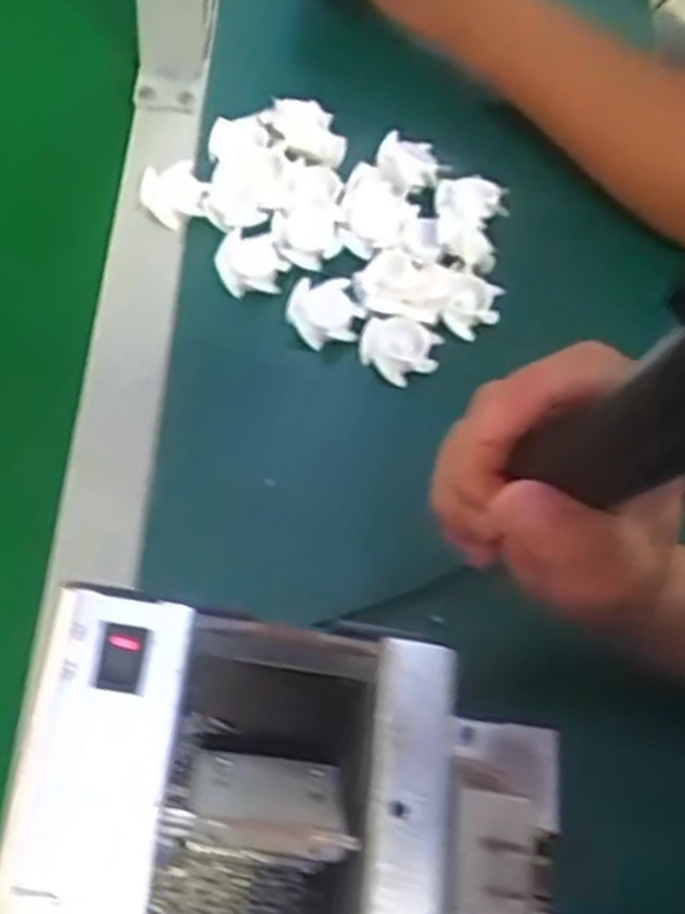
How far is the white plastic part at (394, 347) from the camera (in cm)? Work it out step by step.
Endpoints: (358, 343), (440, 343)
Actual size ≈ 4.4 cm
Apparent size = 440 - 358 = 82 px
Focal length ≈ 950 px
Distance from the camera = focal length * actual size / apparent size = 950 * 4.4 / 82 = 51.0 cm
